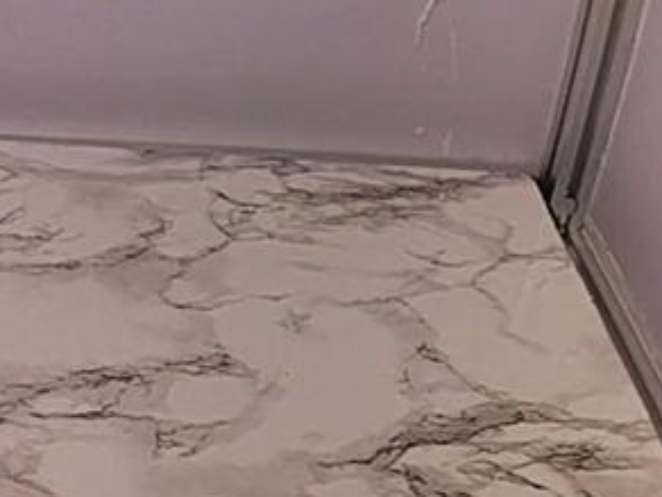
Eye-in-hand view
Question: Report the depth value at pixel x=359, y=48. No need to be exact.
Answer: About 19 inches

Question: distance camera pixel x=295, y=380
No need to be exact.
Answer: About 12 inches

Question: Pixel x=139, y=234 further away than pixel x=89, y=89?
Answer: No

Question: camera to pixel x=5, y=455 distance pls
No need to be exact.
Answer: About 10 inches

